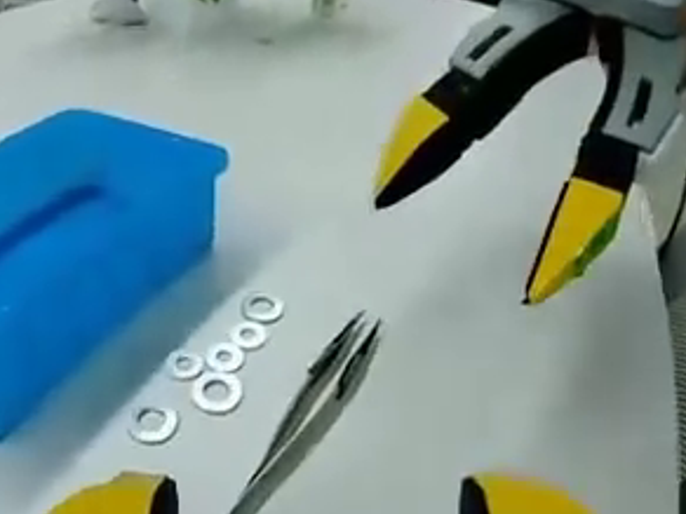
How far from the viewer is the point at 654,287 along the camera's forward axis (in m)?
0.284

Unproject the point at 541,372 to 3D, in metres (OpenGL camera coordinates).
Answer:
(0.093, -0.053, -0.215)

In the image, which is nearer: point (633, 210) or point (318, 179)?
point (318, 179)

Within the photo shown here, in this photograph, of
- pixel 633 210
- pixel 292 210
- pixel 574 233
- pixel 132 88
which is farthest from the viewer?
pixel 132 88

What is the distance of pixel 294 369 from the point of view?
0.653ft

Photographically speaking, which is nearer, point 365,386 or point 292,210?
point 365,386

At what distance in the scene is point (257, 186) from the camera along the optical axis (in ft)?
1.021

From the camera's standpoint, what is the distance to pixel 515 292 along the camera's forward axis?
26.1cm

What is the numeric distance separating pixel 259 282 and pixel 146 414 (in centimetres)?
9.0

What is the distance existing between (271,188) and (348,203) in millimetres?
50

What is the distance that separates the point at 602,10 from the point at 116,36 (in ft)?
2.106

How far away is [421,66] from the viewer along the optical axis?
2.033ft

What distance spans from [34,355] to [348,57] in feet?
1.825

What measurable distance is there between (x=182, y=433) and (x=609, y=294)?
0.815 feet

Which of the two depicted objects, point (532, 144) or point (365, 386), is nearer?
point (365, 386)

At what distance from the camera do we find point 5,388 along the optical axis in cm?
13.8

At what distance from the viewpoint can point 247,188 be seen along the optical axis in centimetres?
30.8

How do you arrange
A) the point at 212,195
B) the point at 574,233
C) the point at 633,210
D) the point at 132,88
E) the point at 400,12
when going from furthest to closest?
the point at 400,12 > the point at 132,88 > the point at 633,210 > the point at 212,195 > the point at 574,233

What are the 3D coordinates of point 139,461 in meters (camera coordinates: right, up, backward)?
(-0.070, -0.072, -0.153)

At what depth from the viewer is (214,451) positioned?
0.533ft

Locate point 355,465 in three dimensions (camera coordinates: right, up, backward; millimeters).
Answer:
(5, -75, -167)

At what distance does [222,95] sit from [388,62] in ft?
0.878

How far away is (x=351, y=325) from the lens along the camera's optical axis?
0.222 m
